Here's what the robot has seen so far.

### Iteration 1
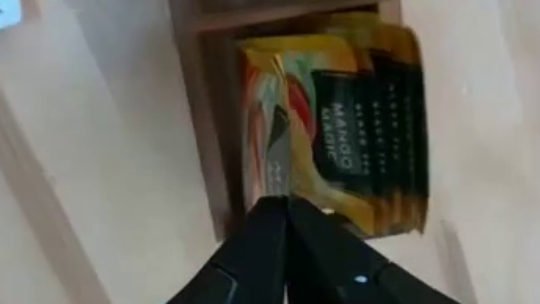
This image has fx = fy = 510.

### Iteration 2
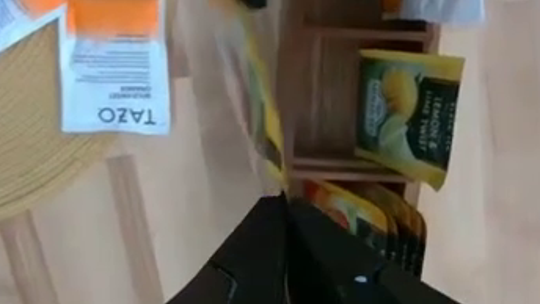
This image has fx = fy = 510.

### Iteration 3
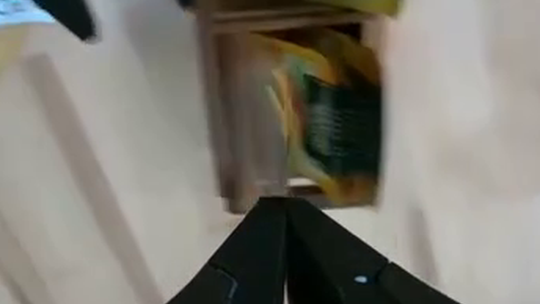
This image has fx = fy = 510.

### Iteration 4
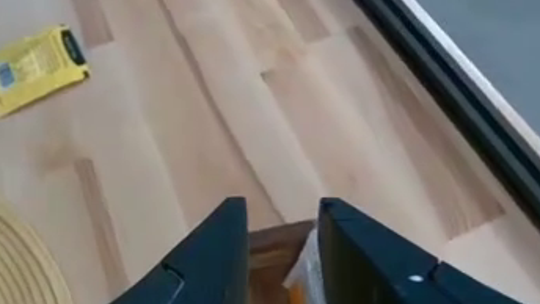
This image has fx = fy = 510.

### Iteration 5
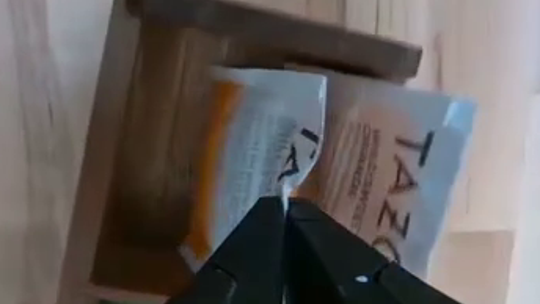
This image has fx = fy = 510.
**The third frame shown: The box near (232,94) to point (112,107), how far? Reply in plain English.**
I get 85 mm.

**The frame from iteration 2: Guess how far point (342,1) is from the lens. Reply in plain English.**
Roughly 296 mm from the viewpoint.

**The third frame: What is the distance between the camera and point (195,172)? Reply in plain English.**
Looks like 297 mm.

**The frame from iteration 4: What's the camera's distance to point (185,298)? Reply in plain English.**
It's about 65 mm away.

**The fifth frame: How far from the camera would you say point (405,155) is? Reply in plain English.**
That's 111 mm.

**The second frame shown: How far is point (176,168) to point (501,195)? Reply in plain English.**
Close to 211 mm.

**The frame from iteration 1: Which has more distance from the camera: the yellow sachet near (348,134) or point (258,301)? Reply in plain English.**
It's the yellow sachet near (348,134).

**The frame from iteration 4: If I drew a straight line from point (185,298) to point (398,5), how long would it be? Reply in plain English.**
Roughly 358 mm in a straight line.

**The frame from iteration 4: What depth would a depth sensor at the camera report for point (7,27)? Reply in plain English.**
Looks like 408 mm.

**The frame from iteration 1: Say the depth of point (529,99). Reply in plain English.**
Roughly 243 mm.

